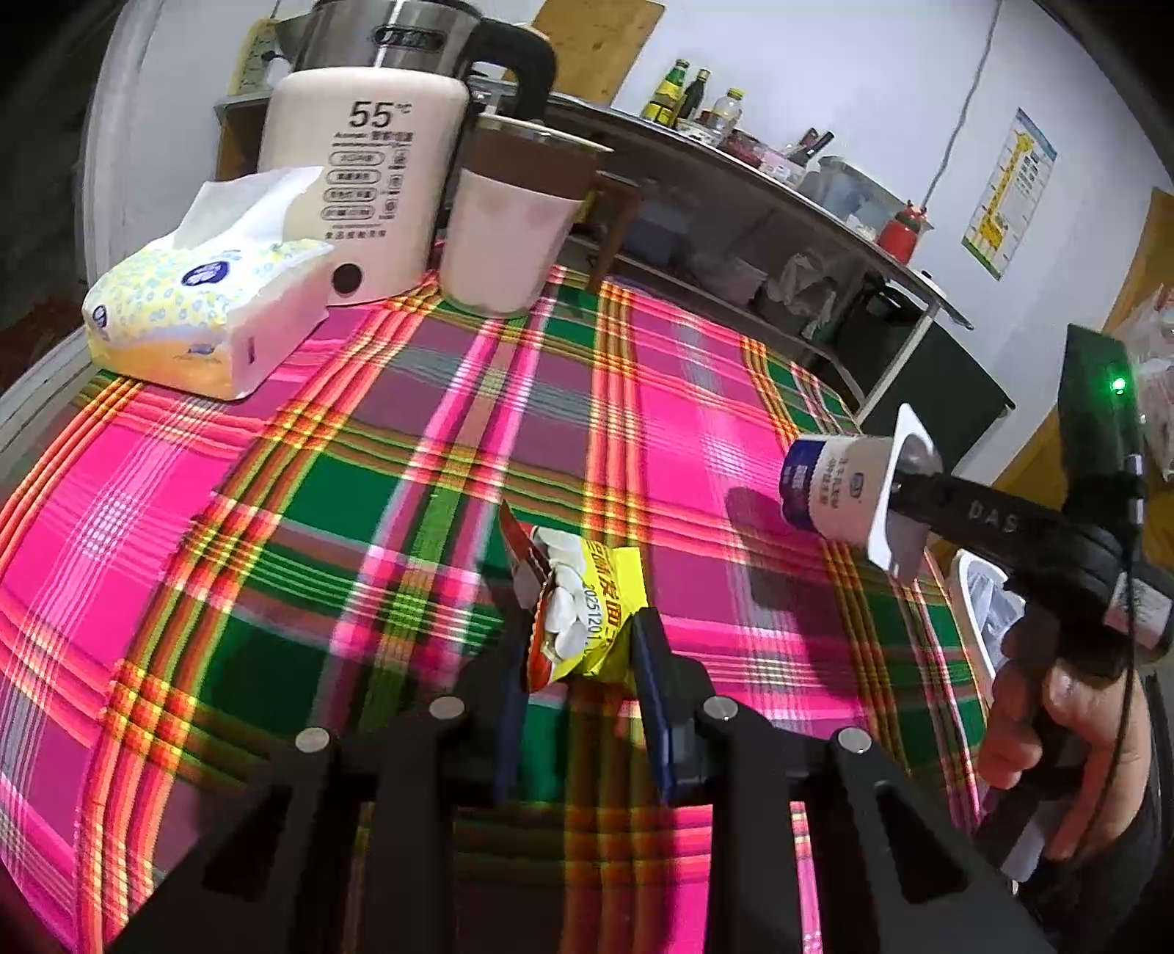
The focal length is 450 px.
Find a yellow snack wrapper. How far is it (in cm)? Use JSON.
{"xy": [580, 588], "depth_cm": 11.4}
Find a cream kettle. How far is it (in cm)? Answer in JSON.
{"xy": [393, 140], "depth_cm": 17.8}
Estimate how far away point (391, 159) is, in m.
0.188
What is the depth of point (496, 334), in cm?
26.9
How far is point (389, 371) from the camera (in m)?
0.207
